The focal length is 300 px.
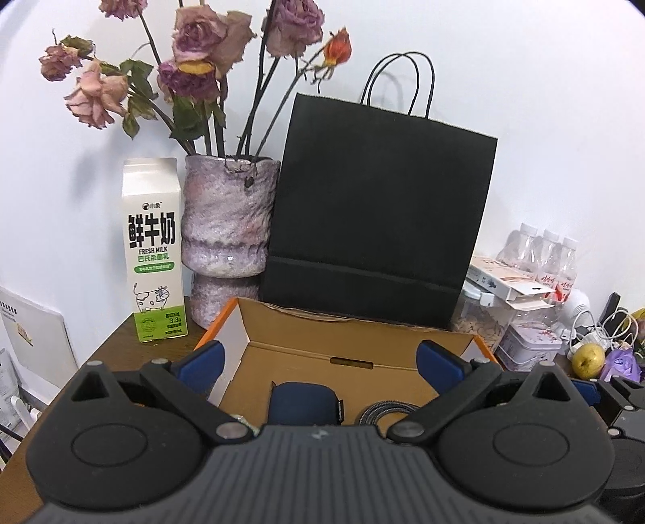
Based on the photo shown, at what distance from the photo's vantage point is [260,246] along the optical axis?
37.7cm

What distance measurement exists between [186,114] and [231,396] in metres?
0.331

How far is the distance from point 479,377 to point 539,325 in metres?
0.502

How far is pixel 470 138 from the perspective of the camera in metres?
0.301

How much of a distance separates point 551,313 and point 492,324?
195mm

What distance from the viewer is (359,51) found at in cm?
36.5

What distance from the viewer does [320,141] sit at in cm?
32.3

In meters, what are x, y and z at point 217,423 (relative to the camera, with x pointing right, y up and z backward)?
(-0.025, -0.036, -0.061)

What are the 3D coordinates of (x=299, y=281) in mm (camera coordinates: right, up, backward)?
(-28, -15, -376)

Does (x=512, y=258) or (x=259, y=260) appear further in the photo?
(x=512, y=258)

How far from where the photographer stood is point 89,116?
0.197m

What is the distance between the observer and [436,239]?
0.347m

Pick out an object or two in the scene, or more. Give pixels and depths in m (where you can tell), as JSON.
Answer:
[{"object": "black paper bag", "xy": [379, 217], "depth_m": 0.347}, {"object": "coiled braided cable", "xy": [387, 411]}, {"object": "milk carton", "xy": [155, 250], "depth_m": 0.318}, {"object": "dark blue pouch", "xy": [304, 405], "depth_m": 0.274}, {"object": "open cardboard box", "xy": [355, 351], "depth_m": 0.385}]

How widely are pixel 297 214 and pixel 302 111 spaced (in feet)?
0.405

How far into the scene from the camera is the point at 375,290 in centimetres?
37.5

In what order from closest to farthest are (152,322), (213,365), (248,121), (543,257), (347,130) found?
(213,365) → (248,121) → (347,130) → (152,322) → (543,257)

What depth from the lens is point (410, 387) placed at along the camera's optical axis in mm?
359

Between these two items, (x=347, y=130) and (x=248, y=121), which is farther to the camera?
(x=347, y=130)
